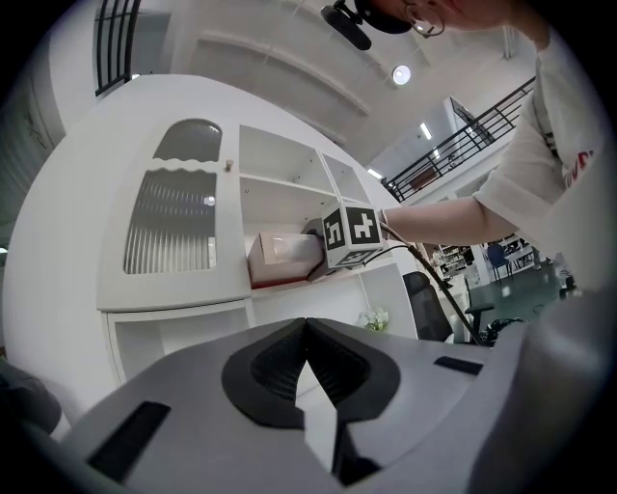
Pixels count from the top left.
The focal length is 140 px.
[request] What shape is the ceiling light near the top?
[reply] Round
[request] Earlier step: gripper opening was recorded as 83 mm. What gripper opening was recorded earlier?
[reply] The recorded gripper opening was 83 mm.
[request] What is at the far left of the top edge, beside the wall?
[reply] It is a black metal railing.
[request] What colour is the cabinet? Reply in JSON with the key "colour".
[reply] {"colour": "white"}
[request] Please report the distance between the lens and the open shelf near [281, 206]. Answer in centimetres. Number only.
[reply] 52.6
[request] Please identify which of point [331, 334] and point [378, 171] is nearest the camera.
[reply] point [331, 334]
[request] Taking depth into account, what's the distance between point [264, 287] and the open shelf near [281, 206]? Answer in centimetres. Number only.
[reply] 33.2
